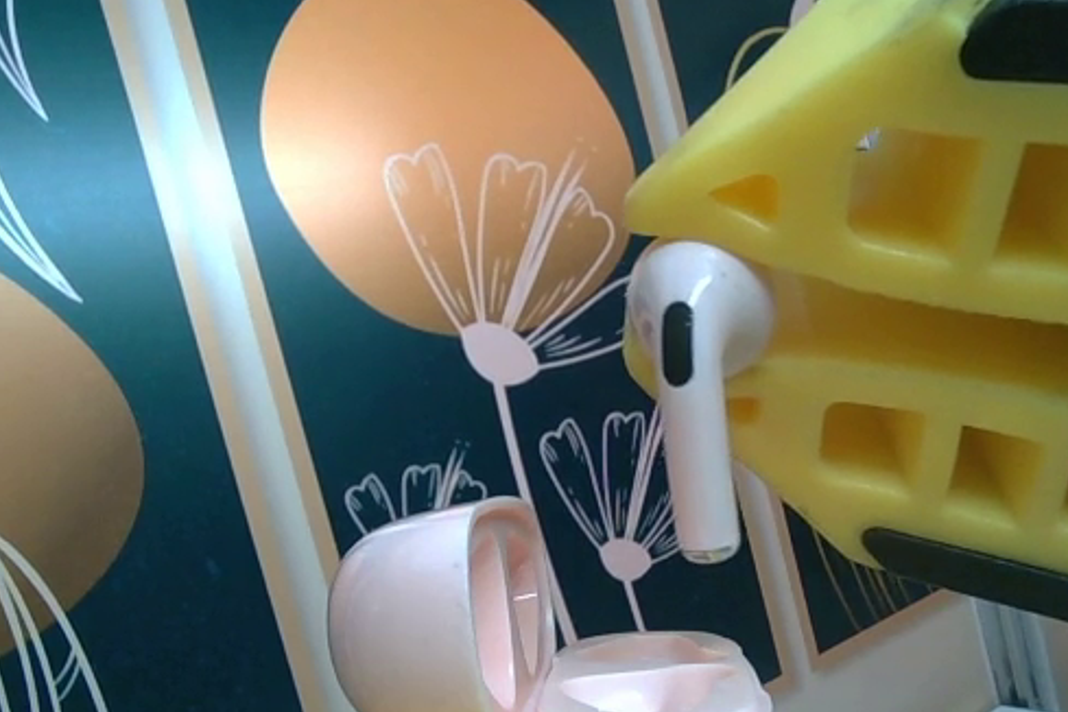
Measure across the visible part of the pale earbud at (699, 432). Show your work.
True span ≈ 3.0 cm
Endpoints: (699, 245), (699, 562)
Apparent span = 562 - 245 = 317 px
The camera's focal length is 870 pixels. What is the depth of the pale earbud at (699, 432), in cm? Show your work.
Distance = focal length * true span / apparent span = 870 * 3.0 / 317 = 8.2 cm
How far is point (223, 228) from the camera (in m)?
0.495
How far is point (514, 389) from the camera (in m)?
0.588
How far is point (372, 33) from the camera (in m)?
0.554
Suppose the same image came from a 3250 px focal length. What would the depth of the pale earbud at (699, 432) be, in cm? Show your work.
Distance = focal length * true span / apparent span = 3250 * 3.0 / 317 = 30.8 cm
